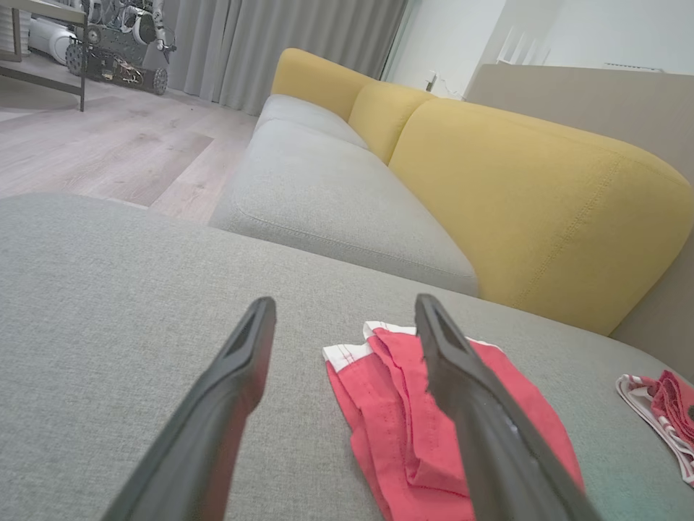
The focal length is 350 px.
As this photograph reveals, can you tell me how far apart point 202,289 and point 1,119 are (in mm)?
1787

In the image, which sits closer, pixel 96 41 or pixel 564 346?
pixel 564 346

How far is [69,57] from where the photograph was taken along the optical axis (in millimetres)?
2468

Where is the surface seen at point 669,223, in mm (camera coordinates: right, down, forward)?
(611, -71, 659)

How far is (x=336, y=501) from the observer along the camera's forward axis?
0.647ft

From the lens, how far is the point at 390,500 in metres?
0.19

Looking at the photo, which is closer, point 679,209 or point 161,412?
point 161,412

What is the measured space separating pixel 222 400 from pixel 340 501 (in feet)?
0.57

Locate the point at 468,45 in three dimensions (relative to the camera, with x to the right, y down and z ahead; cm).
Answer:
(64.6, -114.5, 191.6)

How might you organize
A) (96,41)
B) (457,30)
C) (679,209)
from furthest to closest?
(96,41), (457,30), (679,209)

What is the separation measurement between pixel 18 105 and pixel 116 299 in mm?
2026

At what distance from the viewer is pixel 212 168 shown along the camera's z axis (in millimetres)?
1756

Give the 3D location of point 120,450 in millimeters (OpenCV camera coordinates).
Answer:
(-122, 102, 181)

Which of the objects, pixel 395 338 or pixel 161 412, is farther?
pixel 395 338

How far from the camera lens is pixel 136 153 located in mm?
1576

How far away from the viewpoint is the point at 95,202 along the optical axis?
1.394 ft

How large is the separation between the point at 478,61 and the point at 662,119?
3.682 feet

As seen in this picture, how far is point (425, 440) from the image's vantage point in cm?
20.5

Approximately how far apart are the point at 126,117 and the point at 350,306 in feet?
7.39

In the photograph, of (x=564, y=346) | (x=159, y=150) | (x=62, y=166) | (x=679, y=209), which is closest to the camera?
(x=564, y=346)

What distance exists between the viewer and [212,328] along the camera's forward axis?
0.28 metres

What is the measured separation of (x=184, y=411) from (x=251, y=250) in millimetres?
376

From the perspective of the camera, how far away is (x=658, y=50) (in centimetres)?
116.6
